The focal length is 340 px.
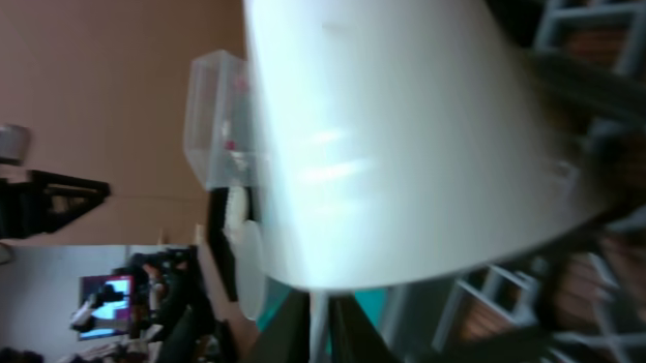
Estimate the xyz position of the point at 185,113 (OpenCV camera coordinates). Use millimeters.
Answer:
(-391, -195, 949)

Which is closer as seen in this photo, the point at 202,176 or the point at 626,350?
the point at 626,350

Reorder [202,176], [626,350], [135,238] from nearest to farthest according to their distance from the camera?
1. [626,350]
2. [202,176]
3. [135,238]

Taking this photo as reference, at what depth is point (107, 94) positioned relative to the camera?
856 millimetres

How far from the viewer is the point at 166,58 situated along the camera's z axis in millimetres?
894

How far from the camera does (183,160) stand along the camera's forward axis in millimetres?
982

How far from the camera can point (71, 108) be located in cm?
83.1

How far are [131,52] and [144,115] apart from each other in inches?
6.40

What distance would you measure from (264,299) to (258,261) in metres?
0.069

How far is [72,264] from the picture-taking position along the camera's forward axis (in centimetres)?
304.4

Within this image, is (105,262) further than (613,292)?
Yes

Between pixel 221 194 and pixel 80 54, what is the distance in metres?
0.517

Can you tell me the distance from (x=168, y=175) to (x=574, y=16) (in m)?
1.001

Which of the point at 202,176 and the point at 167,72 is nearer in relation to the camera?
the point at 202,176

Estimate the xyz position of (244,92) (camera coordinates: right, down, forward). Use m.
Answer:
(-0.099, -0.113, 0.423)

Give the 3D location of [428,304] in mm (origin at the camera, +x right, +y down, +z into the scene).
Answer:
(60, 70, 192)

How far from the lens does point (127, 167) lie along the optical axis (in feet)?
3.031

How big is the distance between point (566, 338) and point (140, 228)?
3.489 feet

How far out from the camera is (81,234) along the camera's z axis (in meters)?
0.927

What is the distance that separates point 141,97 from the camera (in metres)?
0.892

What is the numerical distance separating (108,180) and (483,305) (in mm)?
994

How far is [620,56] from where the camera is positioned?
0.142m

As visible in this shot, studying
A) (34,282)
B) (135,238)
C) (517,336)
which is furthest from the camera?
(34,282)
